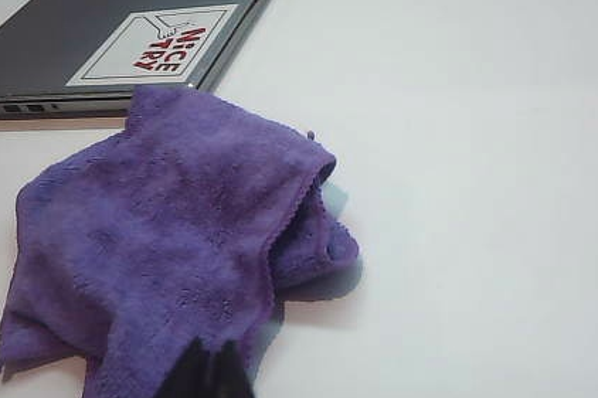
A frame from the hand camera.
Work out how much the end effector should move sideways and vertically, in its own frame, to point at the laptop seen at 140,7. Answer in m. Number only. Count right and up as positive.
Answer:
(-0.101, -0.103)
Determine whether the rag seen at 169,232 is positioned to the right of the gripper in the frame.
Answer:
No.
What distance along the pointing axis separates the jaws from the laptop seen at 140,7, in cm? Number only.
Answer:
39.6
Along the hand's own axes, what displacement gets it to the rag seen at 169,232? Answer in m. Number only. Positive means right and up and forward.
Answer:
(-0.040, -0.107, 0.148)
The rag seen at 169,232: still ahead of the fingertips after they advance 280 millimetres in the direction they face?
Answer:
No.
